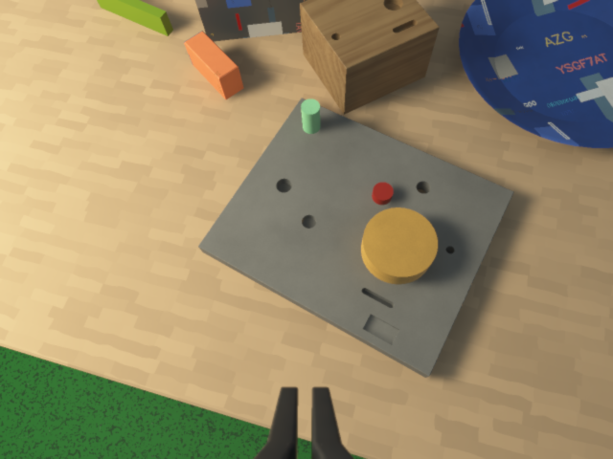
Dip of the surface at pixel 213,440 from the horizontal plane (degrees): 0
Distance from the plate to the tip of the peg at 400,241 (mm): 20
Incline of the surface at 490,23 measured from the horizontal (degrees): 25
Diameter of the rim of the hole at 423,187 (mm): 11
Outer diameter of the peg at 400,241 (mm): 53
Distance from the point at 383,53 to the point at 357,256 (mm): 163
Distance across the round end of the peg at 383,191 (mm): 16
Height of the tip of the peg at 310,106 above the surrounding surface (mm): 27
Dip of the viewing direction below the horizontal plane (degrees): 68
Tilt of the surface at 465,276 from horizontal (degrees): 0
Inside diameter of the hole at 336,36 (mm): 8
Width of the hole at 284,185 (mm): 13
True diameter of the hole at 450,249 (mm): 6
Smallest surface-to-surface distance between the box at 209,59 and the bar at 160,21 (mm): 47
